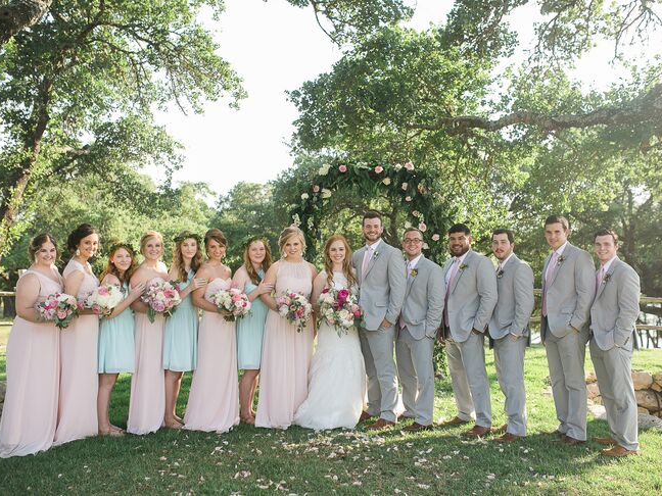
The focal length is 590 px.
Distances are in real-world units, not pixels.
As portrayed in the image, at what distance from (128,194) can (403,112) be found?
34.8 feet

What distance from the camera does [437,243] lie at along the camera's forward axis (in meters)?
8.81

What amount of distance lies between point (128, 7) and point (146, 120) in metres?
4.80

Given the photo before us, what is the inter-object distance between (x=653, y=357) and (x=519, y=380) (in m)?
10.9

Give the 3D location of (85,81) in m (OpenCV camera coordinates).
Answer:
(-5.89, -4.00, 14.07)

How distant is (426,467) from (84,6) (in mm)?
12190

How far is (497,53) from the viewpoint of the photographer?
12.1 meters

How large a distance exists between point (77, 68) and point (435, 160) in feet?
29.0

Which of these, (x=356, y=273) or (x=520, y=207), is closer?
(x=356, y=273)

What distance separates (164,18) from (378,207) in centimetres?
1083

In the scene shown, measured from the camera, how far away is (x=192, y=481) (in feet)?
16.9

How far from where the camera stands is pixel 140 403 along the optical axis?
6.85 m

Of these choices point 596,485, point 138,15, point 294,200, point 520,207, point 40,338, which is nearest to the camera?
point 596,485

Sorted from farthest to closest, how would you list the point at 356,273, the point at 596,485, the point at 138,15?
the point at 138,15 > the point at 356,273 > the point at 596,485

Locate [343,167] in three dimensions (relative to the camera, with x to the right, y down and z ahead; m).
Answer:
(0.19, -1.21, 8.85)

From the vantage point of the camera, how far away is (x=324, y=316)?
7.00 metres

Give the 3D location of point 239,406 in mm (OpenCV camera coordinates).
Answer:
(-1213, 2109, 7788)

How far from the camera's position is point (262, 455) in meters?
5.91

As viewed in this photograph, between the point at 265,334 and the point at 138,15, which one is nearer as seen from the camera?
the point at 265,334

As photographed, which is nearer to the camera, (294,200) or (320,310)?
(320,310)

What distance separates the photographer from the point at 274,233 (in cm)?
2723

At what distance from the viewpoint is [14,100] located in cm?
1552

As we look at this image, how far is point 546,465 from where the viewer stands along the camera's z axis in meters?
5.63
